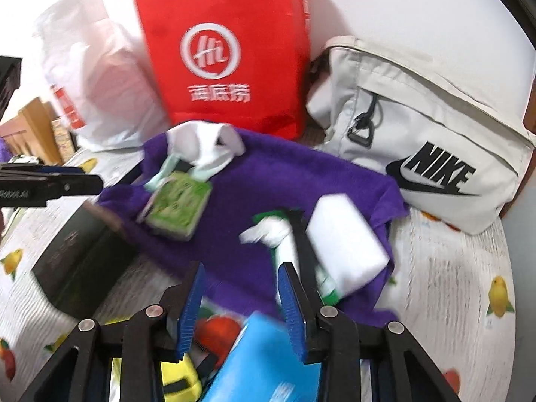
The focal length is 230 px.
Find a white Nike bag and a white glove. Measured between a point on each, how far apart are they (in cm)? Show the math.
White Nike bag: at (420, 134), depth ≈ 18.5 cm
White glove: at (205, 145), depth ≈ 30.5 cm
Difference across the image ≈ 24.4 cm
Depth difference = 30.5 − 18.5 = 12.0 cm
Straight-line distance = √(difference across the image² + depth difference²) = √(24.4² + 12.0²) = 27.2 cm
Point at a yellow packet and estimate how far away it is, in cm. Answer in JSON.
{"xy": [180, 385], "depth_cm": 14.8}
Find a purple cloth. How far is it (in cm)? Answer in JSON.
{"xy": [237, 216], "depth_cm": 26.9}
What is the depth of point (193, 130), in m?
0.306
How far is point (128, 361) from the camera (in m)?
0.049
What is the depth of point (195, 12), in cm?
21.1
